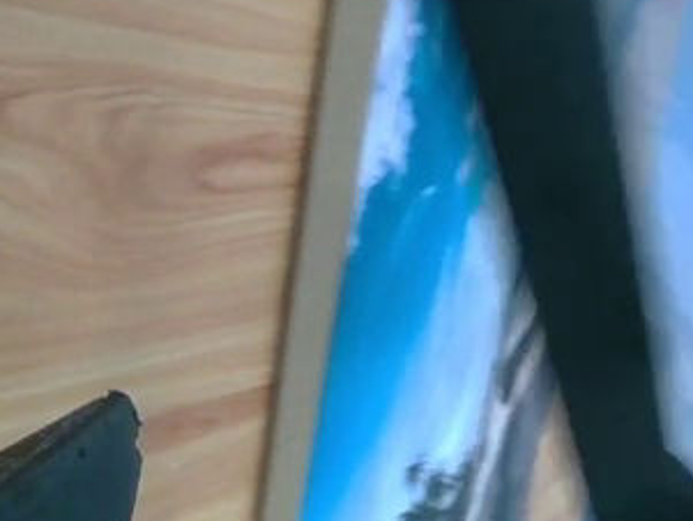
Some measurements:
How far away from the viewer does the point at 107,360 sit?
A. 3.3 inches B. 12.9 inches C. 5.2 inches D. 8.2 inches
B. 12.9 inches
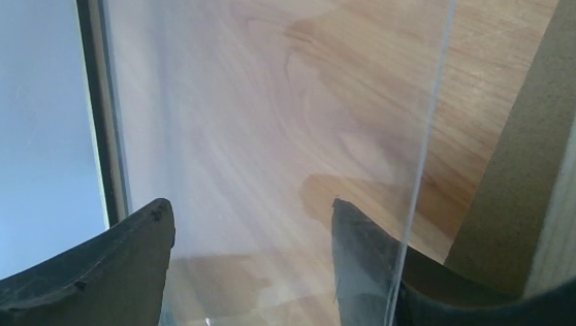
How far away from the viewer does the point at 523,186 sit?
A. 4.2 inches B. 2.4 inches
A. 4.2 inches
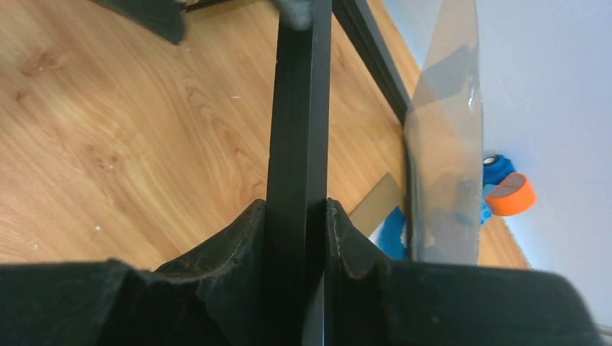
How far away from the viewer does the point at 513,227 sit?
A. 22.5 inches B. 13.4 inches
A. 22.5 inches
